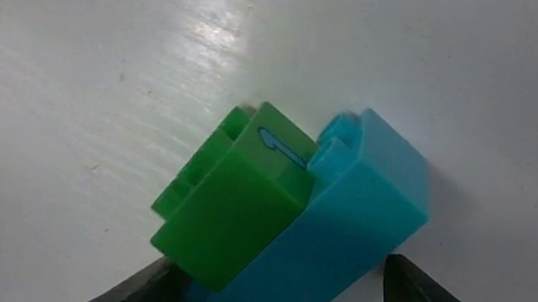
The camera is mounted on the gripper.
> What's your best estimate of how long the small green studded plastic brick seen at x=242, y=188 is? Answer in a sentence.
End to end, the small green studded plastic brick seen at x=242, y=188 spans about 0.042m.
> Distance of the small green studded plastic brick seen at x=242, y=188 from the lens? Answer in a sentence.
From where the picture was taken, the small green studded plastic brick seen at x=242, y=188 is about 0.112m away.
